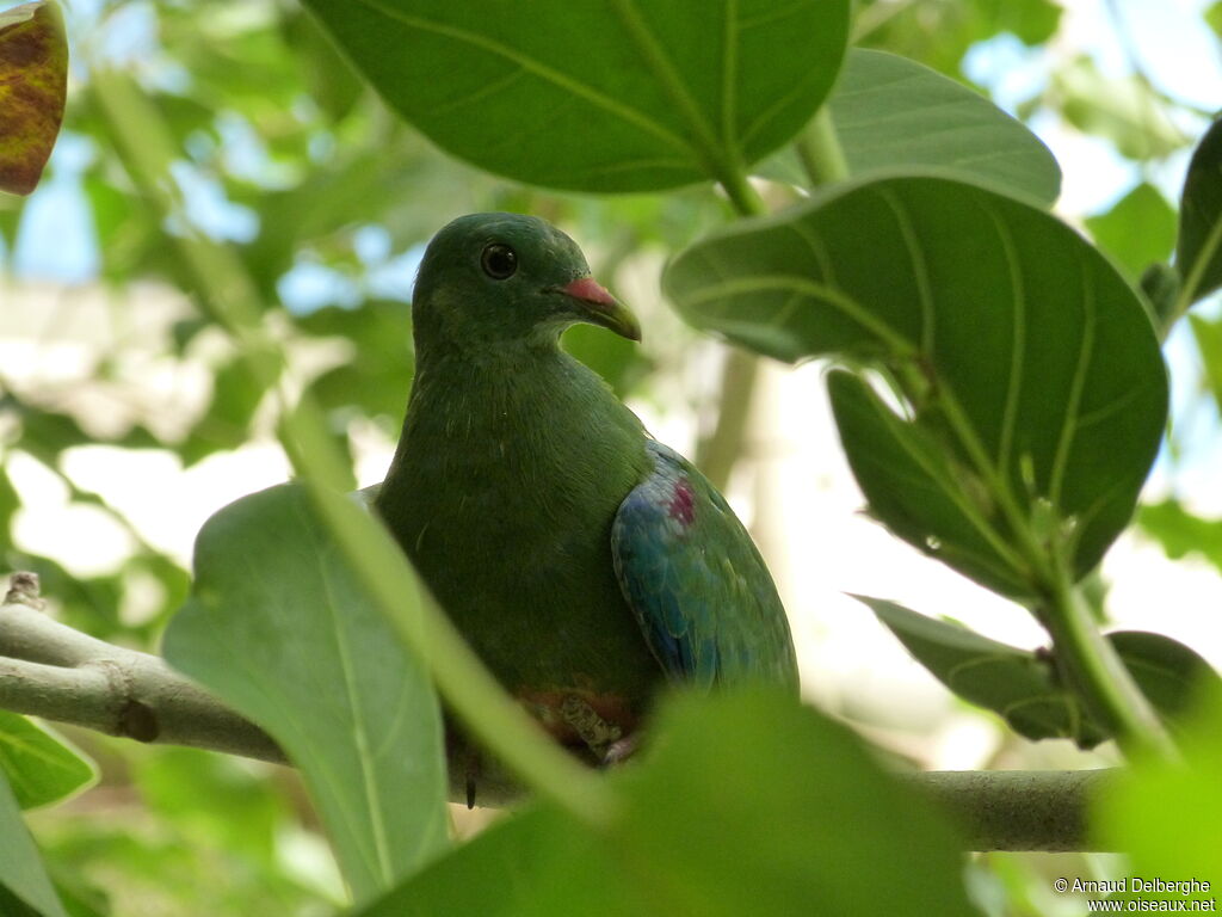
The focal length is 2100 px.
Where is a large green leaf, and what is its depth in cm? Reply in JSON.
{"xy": [957, 357], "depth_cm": 48.4}
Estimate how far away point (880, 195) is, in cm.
45.4
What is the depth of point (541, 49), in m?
0.48
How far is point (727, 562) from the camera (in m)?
0.72
